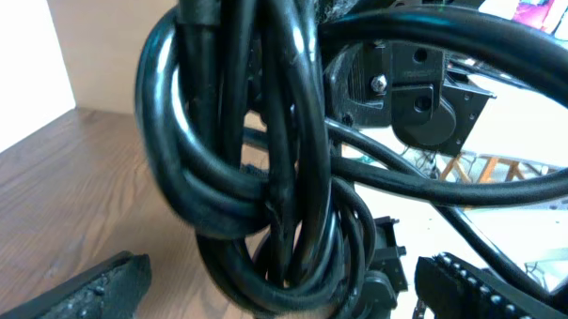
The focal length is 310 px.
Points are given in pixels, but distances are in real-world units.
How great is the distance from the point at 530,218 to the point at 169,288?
473 millimetres

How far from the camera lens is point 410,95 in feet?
0.54

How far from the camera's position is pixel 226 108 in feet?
0.26

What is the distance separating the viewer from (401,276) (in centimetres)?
33.2

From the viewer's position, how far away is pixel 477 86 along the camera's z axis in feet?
0.78

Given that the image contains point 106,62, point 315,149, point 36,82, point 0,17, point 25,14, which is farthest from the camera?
point 106,62

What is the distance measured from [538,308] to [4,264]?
63.6 cm

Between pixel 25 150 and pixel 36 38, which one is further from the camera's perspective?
pixel 36 38

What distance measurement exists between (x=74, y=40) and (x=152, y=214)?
57.7 centimetres

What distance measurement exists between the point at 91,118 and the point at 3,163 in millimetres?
251

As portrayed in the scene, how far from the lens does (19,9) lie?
0.70m

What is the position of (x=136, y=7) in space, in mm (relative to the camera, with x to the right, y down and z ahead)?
(-371, -383, 770)

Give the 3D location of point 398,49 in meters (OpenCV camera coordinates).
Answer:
(0.060, -0.058, 0.160)

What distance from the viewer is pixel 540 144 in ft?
0.80

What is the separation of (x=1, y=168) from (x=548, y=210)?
938 mm

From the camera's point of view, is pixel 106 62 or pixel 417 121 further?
pixel 106 62

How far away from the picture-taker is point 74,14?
2.579 feet

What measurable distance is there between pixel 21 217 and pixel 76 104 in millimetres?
485

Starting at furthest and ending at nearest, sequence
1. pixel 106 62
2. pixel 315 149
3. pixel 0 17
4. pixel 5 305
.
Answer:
pixel 106 62, pixel 0 17, pixel 5 305, pixel 315 149

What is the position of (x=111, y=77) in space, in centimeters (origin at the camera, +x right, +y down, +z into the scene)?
(-48.9, -23.3, 86.4)

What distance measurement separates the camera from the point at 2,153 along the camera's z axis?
2.258 feet

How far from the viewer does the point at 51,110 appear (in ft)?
2.71

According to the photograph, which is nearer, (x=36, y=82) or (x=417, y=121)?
(x=417, y=121)
